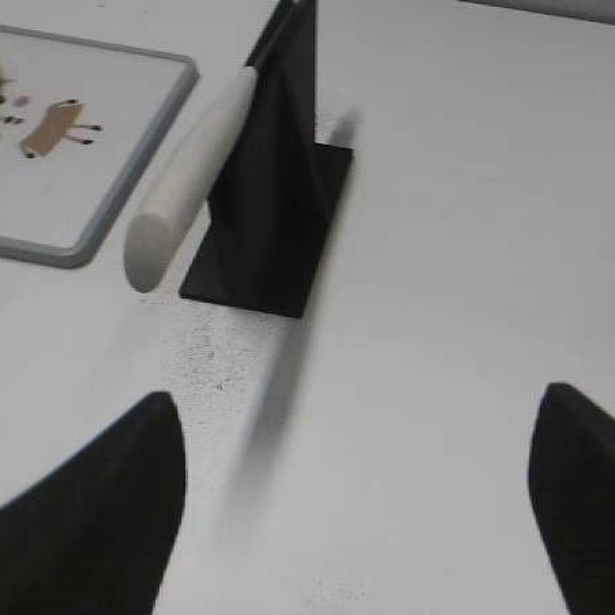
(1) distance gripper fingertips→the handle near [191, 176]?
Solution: About 7.2 inches.
